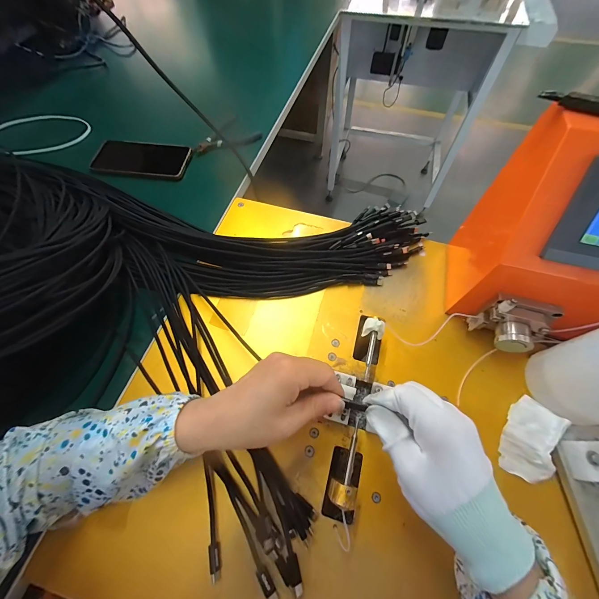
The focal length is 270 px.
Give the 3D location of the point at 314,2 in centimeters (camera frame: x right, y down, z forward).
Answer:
(6.7, -128.6, 118.4)

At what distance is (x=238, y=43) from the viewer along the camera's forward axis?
1.19m

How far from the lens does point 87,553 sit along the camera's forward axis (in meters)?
0.24

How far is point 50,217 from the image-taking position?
0.36 meters

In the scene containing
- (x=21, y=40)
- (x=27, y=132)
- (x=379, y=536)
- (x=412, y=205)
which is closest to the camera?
(x=379, y=536)

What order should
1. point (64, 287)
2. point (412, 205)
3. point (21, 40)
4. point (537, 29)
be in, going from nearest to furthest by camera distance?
point (64, 287)
point (21, 40)
point (537, 29)
point (412, 205)

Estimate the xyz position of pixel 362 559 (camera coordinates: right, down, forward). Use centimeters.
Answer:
(5.7, 23.4, 24.6)

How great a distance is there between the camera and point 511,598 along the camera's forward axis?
164 millimetres

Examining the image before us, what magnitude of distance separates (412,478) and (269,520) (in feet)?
0.45

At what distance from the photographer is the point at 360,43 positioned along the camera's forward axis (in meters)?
1.12

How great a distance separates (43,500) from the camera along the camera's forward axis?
0.21 meters

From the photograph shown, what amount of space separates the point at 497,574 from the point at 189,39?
1835 millimetres

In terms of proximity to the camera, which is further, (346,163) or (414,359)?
(346,163)

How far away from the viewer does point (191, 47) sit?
1.26m

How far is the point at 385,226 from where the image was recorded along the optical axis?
1.277 feet

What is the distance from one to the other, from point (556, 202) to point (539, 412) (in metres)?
0.21

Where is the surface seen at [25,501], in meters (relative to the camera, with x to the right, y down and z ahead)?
(-0.202, 0.150, 0.202)

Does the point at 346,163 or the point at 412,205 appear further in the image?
the point at 346,163

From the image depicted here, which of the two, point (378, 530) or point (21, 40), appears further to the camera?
point (21, 40)

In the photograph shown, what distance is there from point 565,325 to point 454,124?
4.496 ft

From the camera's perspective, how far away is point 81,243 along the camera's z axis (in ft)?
1.00

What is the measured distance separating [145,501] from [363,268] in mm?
353

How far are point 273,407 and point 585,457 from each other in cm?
29.5
